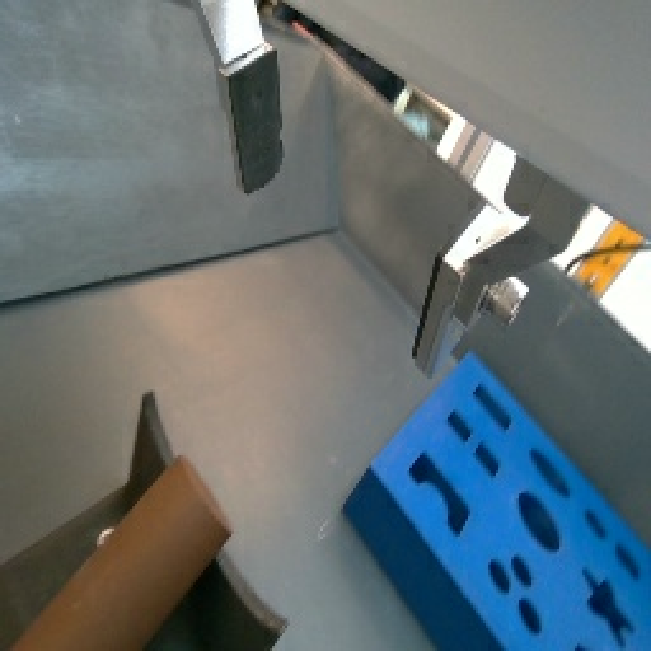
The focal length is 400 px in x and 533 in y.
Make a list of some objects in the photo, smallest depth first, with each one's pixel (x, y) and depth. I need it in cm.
1. brown cylinder: [118, 601], 16.6 cm
2. blue block with holes: [486, 530], 31.6 cm

